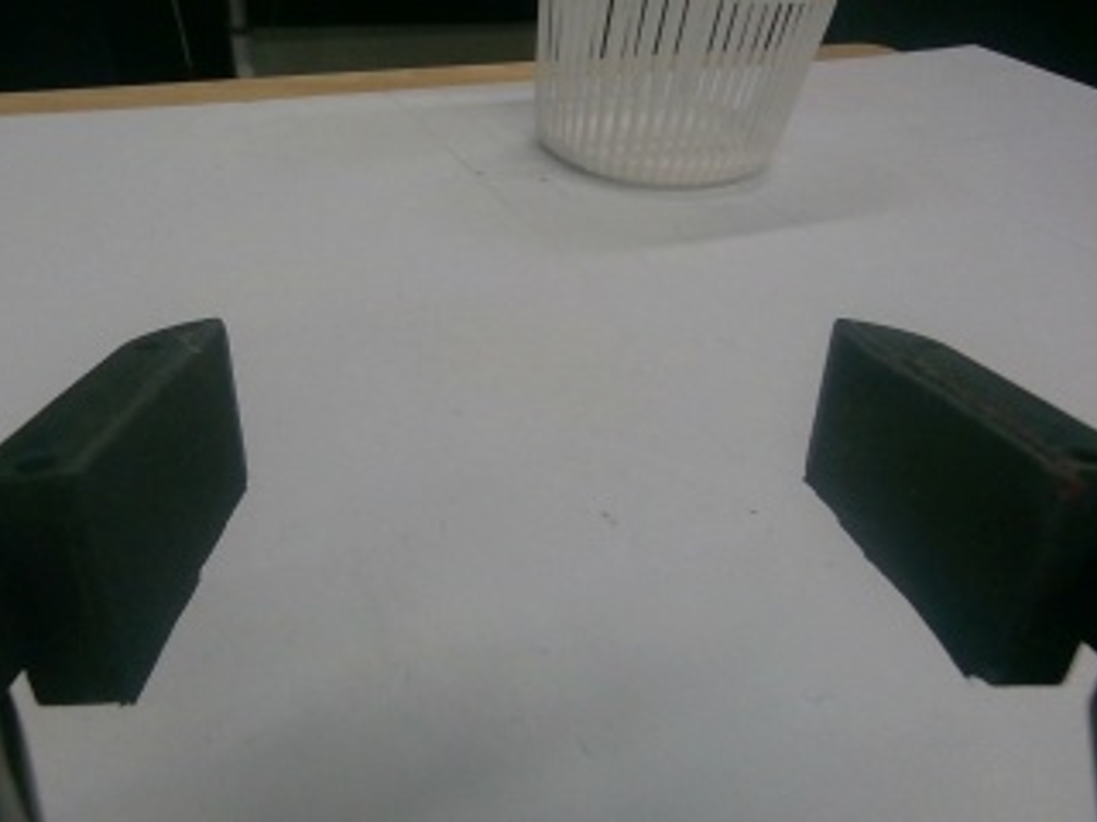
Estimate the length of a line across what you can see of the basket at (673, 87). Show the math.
Physical size ≈ 12.0 cm
Edges: (536, 94), (797, 94)
Apparent size = 797 − 536 = 261 px
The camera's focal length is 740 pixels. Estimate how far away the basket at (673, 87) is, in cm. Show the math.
Distance = focal length × physical size / apparent size = 740 × 12.0 / 261 = 34.0 cm
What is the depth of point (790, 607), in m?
0.17
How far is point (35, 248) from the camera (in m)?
0.27
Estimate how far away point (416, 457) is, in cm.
20.0
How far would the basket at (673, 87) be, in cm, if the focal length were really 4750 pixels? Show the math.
Distance = focal length × physical size / apparent size = 4750 × 12.0 / 261 = 218.4 cm
